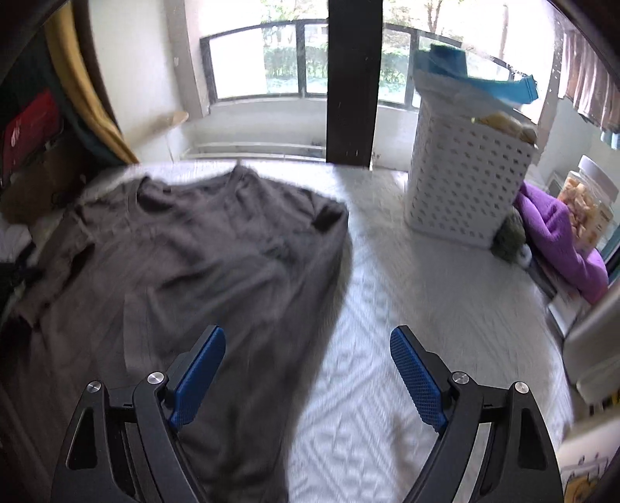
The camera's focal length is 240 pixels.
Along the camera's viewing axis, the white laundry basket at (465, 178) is 146 mm out.
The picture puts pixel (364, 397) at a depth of 121 mm.
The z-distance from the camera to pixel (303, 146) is 1608 mm.
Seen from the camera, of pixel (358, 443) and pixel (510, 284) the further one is pixel (510, 284).
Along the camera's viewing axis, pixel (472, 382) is 63 mm out.
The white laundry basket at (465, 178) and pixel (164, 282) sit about 253 mm from each other.
